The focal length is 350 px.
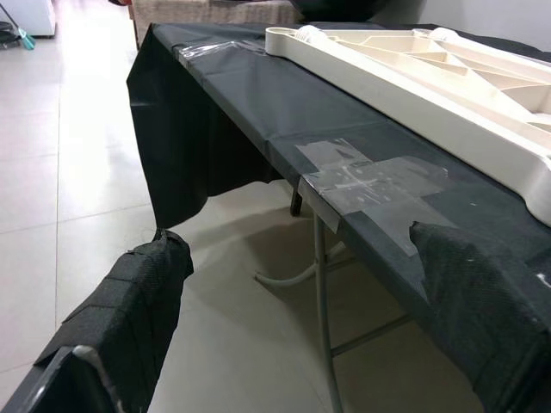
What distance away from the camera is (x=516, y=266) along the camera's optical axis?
71 mm

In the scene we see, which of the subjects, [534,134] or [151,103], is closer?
[534,134]

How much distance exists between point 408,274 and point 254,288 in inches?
34.33

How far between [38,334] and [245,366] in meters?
0.528

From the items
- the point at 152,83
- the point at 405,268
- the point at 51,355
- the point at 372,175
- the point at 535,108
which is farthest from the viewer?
the point at 152,83

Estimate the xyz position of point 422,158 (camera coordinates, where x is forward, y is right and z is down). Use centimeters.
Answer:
(33.0, 13.5, -4.6)

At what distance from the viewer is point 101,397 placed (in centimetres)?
6.3

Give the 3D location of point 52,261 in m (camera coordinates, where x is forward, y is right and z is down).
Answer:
(1.063, -0.694, 0.166)

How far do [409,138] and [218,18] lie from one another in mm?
1047

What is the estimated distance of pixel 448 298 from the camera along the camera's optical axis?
8.4 cm

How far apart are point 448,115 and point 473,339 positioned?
12.29 inches

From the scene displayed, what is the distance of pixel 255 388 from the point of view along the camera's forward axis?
0.807m

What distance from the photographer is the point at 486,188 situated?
0.971 ft

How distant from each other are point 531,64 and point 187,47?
55.2cm

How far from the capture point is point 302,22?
42.92 inches

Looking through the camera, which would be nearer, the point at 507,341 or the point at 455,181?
the point at 507,341

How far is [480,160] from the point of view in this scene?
12.35 inches

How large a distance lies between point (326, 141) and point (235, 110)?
0.389 feet

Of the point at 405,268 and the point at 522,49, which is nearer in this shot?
the point at 405,268

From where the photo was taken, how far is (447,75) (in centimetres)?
47.3

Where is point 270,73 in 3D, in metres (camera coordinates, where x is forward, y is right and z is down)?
(0.504, -0.013, -0.194)

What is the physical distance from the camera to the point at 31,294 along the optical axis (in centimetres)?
96.4

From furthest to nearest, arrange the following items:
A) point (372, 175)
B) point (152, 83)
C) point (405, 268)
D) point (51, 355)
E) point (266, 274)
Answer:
1. point (266, 274)
2. point (152, 83)
3. point (372, 175)
4. point (405, 268)
5. point (51, 355)
